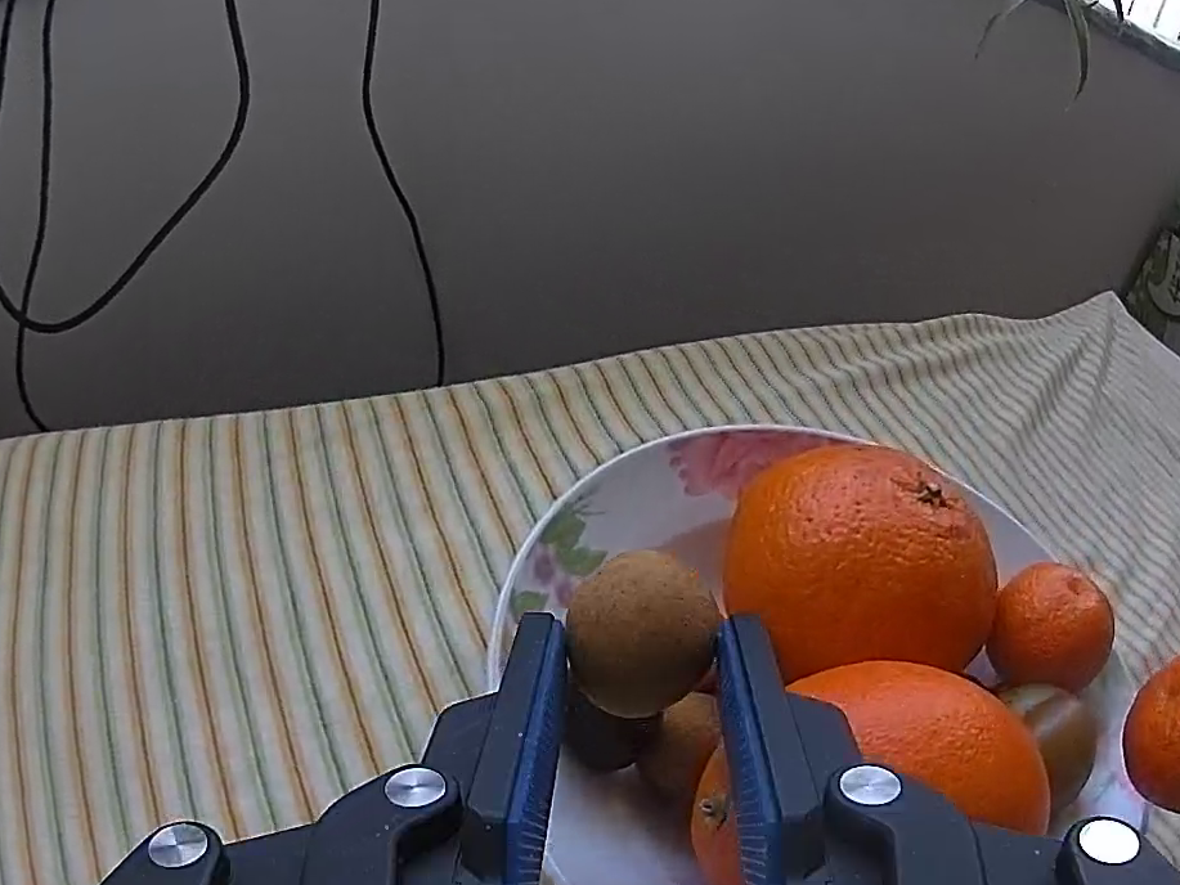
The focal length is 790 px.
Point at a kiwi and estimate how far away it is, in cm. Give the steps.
Location: (640, 621)
Opposite edges: (594, 572), (685, 694)
Span in the image = √((685 - 594)² + (694 - 572)²) = 152 px
Actual span ≈ 2.4 cm
Distance = focal length × actual span / span in the image = 790 × 2.4 / 152 = 12.5 cm
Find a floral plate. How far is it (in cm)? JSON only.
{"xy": [618, 859], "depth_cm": 14.3}
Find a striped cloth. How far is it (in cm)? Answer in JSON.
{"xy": [239, 645], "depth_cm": 18.1}
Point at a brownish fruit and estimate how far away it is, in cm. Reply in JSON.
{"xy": [690, 732], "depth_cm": 16.2}
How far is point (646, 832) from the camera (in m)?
0.154
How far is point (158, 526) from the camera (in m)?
0.198
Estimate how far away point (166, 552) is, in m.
0.192
